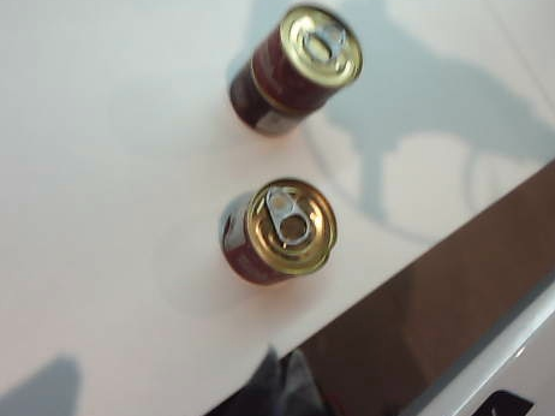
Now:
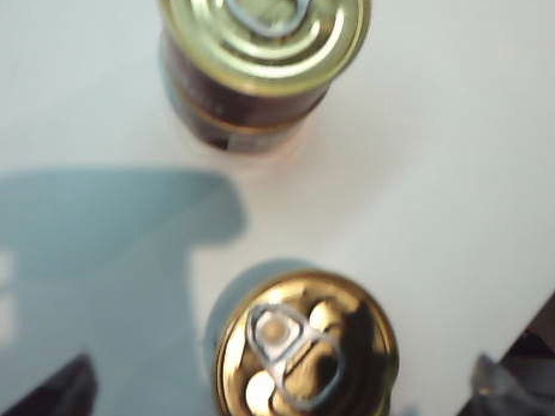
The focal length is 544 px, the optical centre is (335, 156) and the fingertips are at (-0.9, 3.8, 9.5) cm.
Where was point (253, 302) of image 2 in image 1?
[271, 187]
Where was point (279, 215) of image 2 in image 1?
[273, 171]
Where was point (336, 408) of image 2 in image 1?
[302, 250]
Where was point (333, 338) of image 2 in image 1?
[306, 218]
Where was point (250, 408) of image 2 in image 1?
[258, 237]
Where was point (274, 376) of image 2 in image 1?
[275, 224]
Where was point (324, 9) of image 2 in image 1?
[341, 59]
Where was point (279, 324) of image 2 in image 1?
[282, 201]
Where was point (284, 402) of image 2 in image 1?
[277, 238]
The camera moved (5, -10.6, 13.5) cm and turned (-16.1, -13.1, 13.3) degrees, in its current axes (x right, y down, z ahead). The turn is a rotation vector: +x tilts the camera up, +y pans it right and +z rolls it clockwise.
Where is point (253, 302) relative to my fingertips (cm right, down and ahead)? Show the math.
Same point in image 1: (271, 187)
Lens distortion: small
With the camera's turn undone = (271, 187) rotated by (16.1, 13.1, -13.3) degrees = (386, 32)
Shift in y = 32 - 302 = -270 px
Pixels from centre = 32 - 156 = -124 px
Depth = (focal length * move down - pixels from centre * move ahead) / shift = (544 * (-10.6) - (-124) * 13.5) / (-270) = (-5766.4 - (-1674)) / (-270) = -4092.4 / (-270) = 15.2 cm
Right of the camera = (x - centre x) * depth / focal length = (253 - 335) * 15.2 / 544 = -2.3 cm
Down from the camera = (y - centre y) * depth / focal length = (302 - 156) * 15.2 / 544 = 4.1 cm
From the fingertips = (right, down, depth) - fingertips = (-2.3, 4.1, 15.2) - (-0.9, 3.8, 9.5) = (-1.4, 0.3, 5.7) cm
Between the fingers? no
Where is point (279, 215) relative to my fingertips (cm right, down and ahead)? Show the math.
Same point in image 1: (273, 171)
Lens distortion: small
With the camera's turn undone = (273, 171) rotated by (16.1, 13.1, -13.3) degrees = (385, 16)
Shift in y = 16 - 215 = -199 px
Pixels from centre = 16 - 156 = -140 px
Depth = (focal length * move down - pixels from centre * move ahead) / shift = (544 * (-10.6) - (-140) * 13.5) / (-199) = (-5766.4 - (-1890)) / (-199) = -3876.4 / (-199) = 19.5 cm
Right of the camera = (x - centre x) * depth / focal length = (279 - 335) * 19.5 / 544 = -2.0 cm
Down from the camera = (y - centre y) * depth / focal length = (215 - 156) * 19.5 / 544 = 2.1 cm
From the fingertips = (right, down, depth) - fingertips = (-2.0, 2.1, 19.5) - (-0.9, 3.8, 9.5) = (-1.1, -1.7, 10.0) cm
Between the fingers? no
